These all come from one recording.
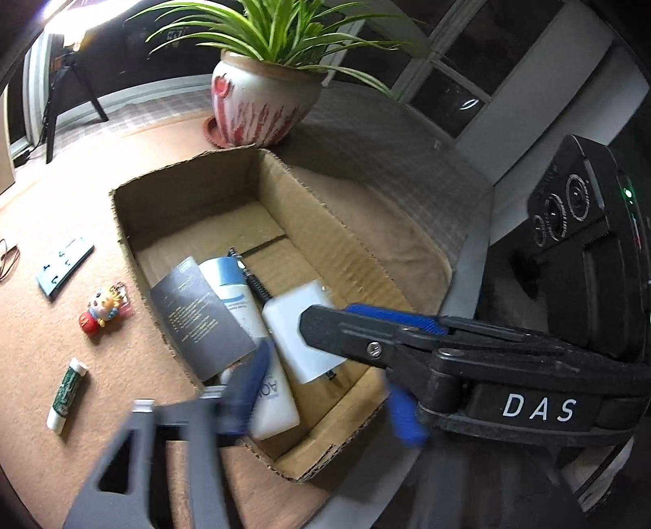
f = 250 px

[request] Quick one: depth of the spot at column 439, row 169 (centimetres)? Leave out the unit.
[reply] 70.0
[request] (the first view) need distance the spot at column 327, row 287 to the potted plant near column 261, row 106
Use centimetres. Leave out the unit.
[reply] 23.8
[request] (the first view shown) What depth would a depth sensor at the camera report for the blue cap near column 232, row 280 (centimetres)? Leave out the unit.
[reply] 18.8
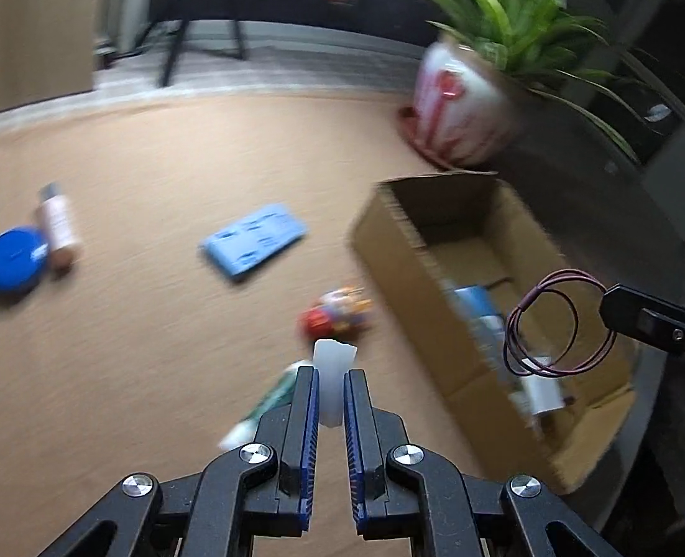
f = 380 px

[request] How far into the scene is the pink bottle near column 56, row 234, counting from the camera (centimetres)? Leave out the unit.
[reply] 20.1
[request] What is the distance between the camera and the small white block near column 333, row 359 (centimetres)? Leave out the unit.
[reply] 13.1
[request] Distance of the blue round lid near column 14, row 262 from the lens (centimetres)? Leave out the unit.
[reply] 18.3
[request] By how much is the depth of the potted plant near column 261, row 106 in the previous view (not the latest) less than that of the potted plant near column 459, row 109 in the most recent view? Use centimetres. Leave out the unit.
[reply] 13.3
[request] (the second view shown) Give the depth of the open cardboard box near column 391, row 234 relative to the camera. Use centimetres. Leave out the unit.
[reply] 26.9
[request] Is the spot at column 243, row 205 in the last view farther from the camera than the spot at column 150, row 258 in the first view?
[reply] Yes
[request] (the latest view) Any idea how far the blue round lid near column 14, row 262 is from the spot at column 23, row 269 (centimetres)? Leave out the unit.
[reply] 1.0
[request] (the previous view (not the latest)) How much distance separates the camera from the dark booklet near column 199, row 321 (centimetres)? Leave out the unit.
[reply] 16.6
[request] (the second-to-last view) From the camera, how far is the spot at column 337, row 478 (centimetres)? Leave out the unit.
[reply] 16.3
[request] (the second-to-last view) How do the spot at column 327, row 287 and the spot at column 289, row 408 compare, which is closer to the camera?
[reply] spot at column 289, row 408
